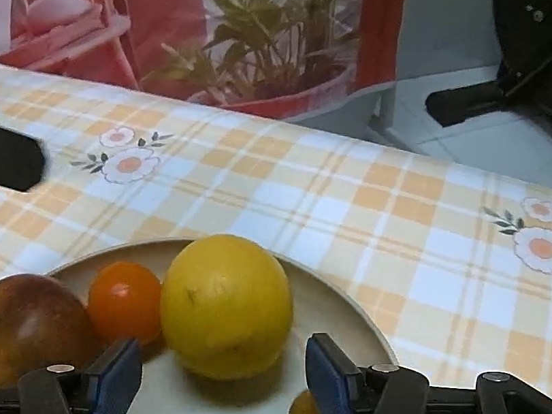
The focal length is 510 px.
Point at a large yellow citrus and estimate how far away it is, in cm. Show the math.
Location: (226, 301)
Endpoints: (226, 235), (226, 380)
Span in the image = 380 - 235 = 145 px
Actual span: about 5.7 cm
Depth = focal length * actual span / span in the image = 510 * 5.7 / 145 = 20.0 cm
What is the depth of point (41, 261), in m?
0.286
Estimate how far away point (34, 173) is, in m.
0.158
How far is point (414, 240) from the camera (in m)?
0.268
